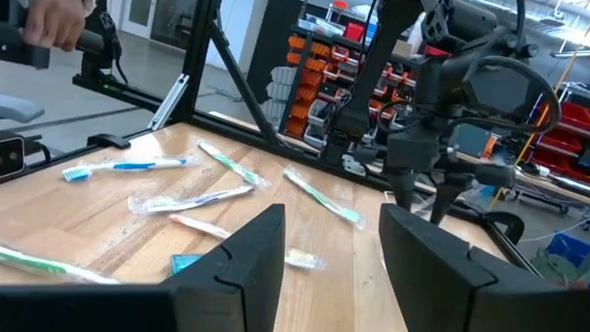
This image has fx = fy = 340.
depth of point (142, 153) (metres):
0.554
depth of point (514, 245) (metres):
0.658
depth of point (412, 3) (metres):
0.543
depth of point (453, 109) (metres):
0.376
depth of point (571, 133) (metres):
3.645
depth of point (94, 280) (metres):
0.294
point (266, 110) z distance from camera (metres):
2.863
